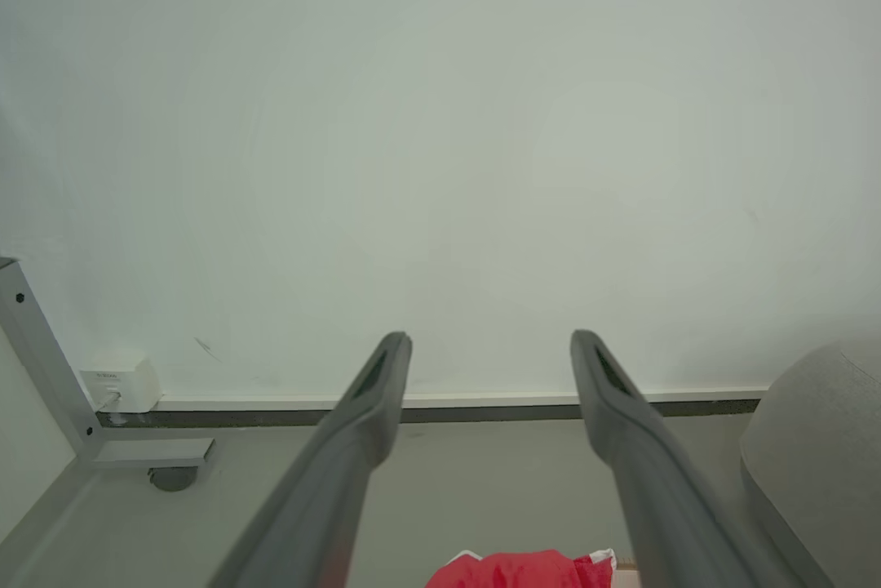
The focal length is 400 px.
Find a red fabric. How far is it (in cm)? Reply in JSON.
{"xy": [522, 568], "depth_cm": 40.2}
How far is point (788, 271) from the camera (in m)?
0.702
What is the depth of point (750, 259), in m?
0.683
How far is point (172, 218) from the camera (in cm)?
56.2
